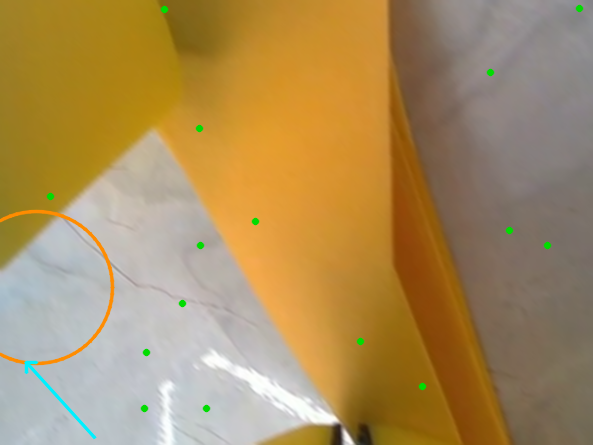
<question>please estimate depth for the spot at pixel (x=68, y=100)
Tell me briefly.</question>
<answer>Around 2.6 inches.</answer>
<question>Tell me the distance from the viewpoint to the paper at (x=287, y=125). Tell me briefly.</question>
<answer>That's 3.4 inches.</answer>
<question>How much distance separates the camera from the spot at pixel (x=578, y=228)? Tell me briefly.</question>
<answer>Somewhere near 2.7 inches.</answer>
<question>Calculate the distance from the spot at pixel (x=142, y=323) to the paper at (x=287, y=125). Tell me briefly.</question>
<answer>About 2.4 inches apart.</answer>
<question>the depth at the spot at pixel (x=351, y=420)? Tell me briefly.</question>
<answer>It's 3.8 inches away.</answer>
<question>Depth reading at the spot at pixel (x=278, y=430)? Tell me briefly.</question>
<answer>I'd say 4.4 inches.</answer>
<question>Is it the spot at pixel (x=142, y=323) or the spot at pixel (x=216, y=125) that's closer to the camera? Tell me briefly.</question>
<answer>The spot at pixel (x=216, y=125) is closest.</answer>
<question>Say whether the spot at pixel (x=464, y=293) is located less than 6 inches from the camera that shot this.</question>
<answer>Yes.</answer>
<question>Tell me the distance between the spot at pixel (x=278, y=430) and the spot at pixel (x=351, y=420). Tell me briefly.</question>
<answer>About 0.8 inches apart.</answer>
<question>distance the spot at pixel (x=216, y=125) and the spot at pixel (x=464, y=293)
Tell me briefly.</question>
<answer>Around 1.7 inches.</answer>
